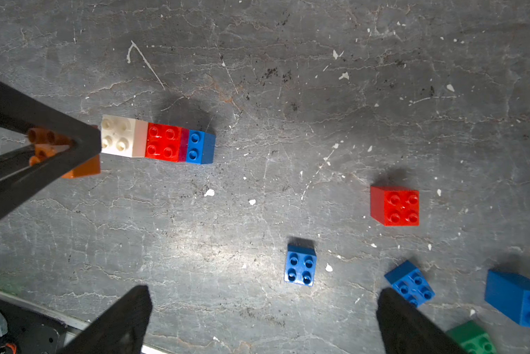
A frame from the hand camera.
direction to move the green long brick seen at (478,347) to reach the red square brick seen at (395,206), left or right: left
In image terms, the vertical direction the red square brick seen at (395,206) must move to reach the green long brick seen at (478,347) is down.
